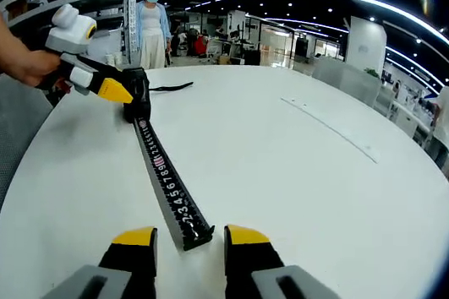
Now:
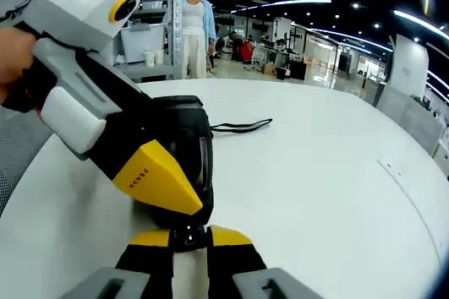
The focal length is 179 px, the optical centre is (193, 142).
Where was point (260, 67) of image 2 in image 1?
[215, 59]
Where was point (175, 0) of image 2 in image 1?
[129, 8]
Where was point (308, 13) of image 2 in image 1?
[261, 4]
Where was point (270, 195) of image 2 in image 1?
[184, 111]
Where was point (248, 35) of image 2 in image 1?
[202, 30]
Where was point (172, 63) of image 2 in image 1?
[129, 63]
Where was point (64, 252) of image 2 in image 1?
[77, 144]
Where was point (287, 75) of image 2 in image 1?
[242, 64]
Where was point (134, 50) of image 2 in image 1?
[97, 54]
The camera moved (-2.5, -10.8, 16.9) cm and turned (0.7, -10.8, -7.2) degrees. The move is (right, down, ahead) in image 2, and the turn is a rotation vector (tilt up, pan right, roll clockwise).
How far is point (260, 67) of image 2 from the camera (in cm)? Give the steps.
Match in image 1: (215, 59)
Lens distortion: too large to triangulate
Estimated depth ≈ 400.2 cm
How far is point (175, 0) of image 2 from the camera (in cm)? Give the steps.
Match in image 1: (129, 8)
Lens distortion: too large to triangulate
Estimated depth ≈ 70.0 cm
